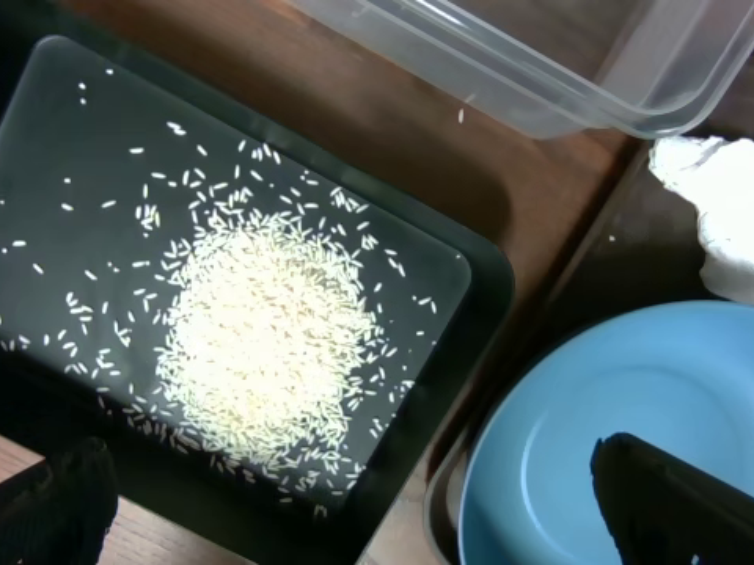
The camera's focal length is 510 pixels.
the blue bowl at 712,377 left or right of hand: right
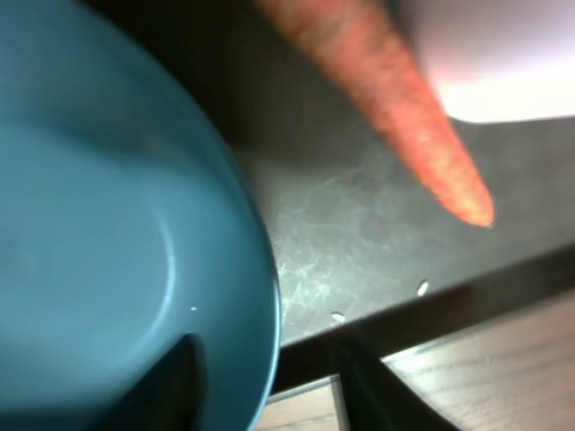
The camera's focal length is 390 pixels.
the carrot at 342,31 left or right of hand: right
